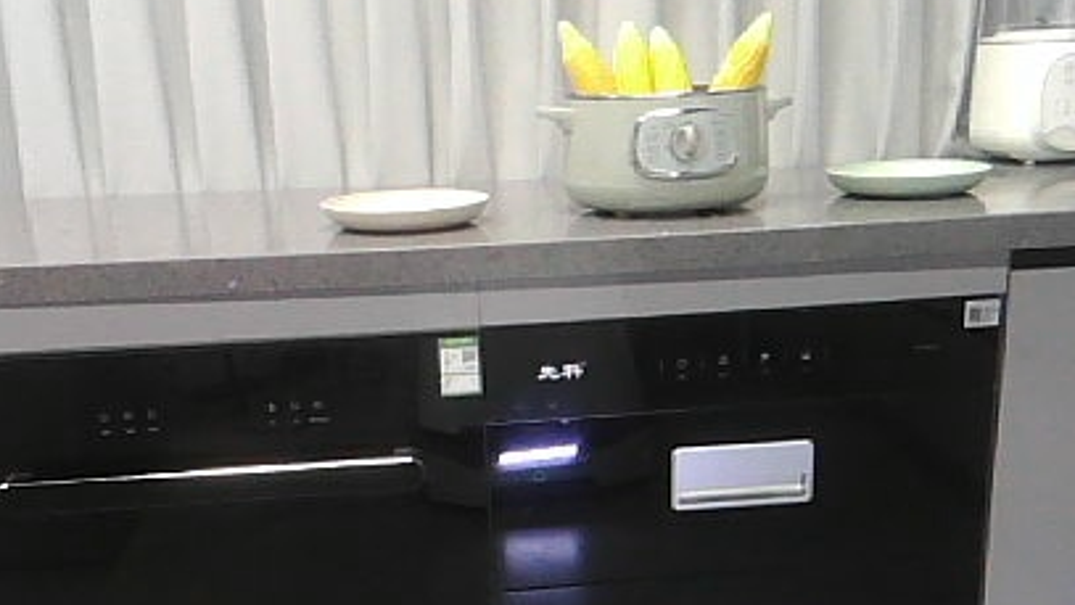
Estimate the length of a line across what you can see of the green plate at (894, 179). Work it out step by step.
Actual size ≈ 17.7 cm
Endpoints: (830, 179), (983, 179)
Size in pixels = 983 − 830 = 153 px
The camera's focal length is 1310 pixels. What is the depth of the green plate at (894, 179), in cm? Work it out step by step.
Distance = focal length × actual size ÷ size in pixels = 1310 × 17.7 ÷ 153 = 151.5 cm
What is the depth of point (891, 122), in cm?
199.7
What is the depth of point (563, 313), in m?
1.412
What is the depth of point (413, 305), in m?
1.393
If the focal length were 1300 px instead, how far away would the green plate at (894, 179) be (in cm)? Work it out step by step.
Distance = focal length × actual size ÷ size in pixels = 1300 × 17.7 ÷ 153 = 150.4 cm
